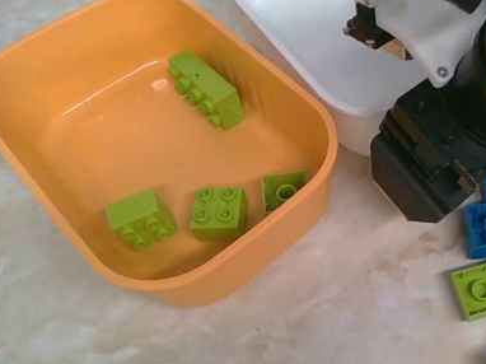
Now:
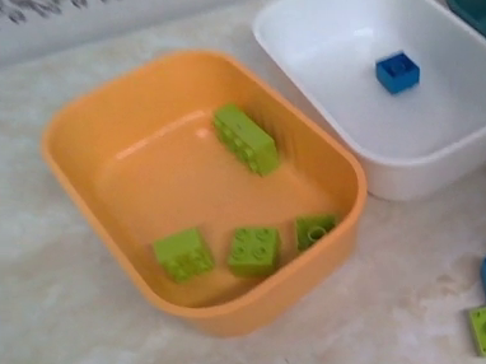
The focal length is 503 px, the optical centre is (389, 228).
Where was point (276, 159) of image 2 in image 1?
[240, 111]
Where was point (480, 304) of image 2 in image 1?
[463, 264]
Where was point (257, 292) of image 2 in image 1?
[218, 260]
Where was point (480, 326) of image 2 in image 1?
[464, 287]
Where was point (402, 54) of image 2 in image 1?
out of view
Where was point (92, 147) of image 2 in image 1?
[32, 102]
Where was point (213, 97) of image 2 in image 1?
[167, 43]
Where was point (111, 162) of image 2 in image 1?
[57, 119]
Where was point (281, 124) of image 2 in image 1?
[243, 71]
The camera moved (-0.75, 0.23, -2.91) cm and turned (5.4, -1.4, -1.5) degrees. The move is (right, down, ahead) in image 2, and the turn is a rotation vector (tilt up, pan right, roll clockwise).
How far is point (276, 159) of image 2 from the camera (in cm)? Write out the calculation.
Same point in image 1: (240, 111)
Lens distortion: small
Without the rotation = (240, 111) rotated by (-5.4, 1.4, 1.5) degrees = (258, 157)
Disparity in x = 258 - 276 = -18 px
Pixels from centre = 258 - 389 = -131 px
Depth = (focal length * move right - pixels from centre * move ahead) / disparity = (503 * (-0.75) - (-131) * (-2.91)) / (-18) = (-377.25 - 381.21) / (-18) = -758.46 / (-18) = 42.1 cm
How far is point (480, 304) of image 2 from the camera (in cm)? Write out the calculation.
Same point in image 1: (463, 264)
Lens distortion: small
Without the rotation = (463, 264) rotated by (-5.4, 1.4, 1.5) degrees = (475, 314)
Disparity in y = 314 - 304 = 10 px
Pixels from centre = 314 - 228 = 86 px
Depth = (focal length * move down - pixels from centre * move ahead) / disparity = (503 * 0.23 - 86 * (-2.91)) / 10 = (115.69 - (-250.26)) / 10 = 365.95 / 10 = 36.6 cm
